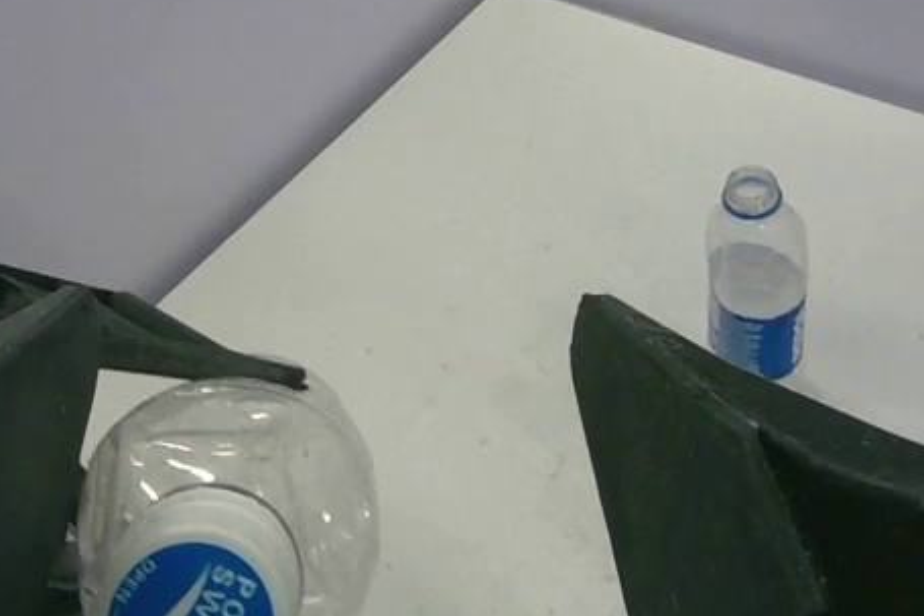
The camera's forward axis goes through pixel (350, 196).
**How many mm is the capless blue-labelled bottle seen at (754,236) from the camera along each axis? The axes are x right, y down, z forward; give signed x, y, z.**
(226, 23, 492)

